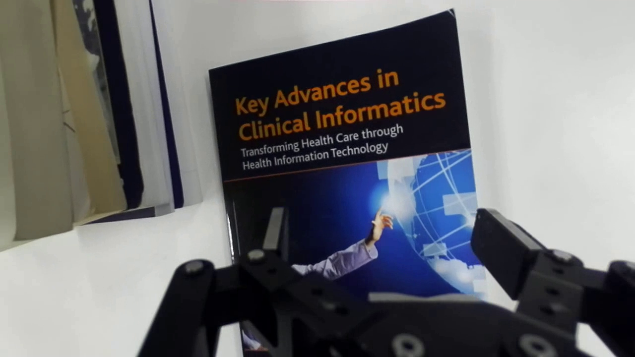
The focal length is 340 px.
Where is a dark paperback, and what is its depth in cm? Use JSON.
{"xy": [340, 114], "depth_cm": 20.2}
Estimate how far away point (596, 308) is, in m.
0.104
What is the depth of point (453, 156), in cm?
18.7
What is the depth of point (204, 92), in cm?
24.0
